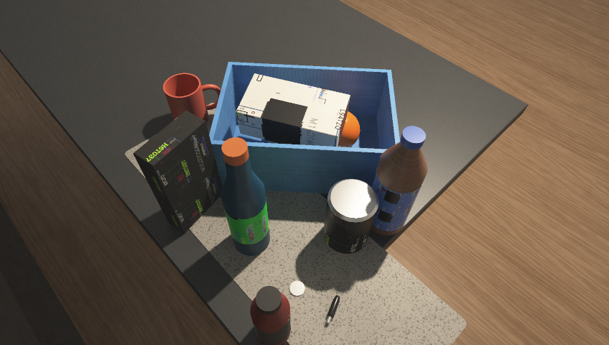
Question: Can you tell if the can near (350, 215) is more than 39 cm away from the camera? Answer yes or no.
Answer: yes

Question: What's the camera's distance to the bottle near (244, 200), in centimetres?
Answer: approximately 51.1 cm

Question: Please report the distance between the lens and the box near (291, 112). Give it in centimetres.
Answer: approximately 63.7 cm

Question: Which is closest to the camera between the spot at (259, 291) and the spot at (247, 68)?
Answer: the spot at (259, 291)

Question: Compute the norm of the vector from the box near (291, 112) to the can near (350, 215). Give it in centimetres.
Answer: approximately 19.7 cm

Question: For this image, determine the depth of the spot at (265, 154). Give it in centimetres.
Answer: approximately 62.5 cm

Question: Tell me how far into the scene the spot at (269, 123) sits, measured from the camera. Give it in centimetres.
Answer: approximately 63.6 cm

